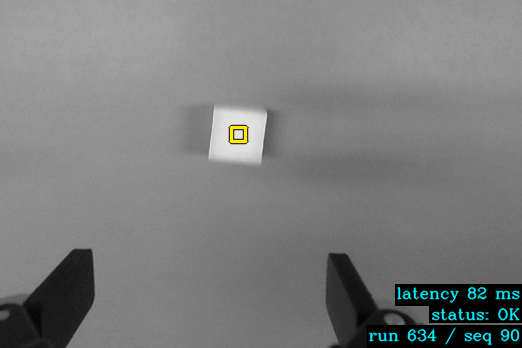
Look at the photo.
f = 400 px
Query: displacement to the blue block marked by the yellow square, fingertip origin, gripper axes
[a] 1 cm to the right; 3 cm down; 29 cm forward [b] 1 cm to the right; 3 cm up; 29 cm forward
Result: [b]
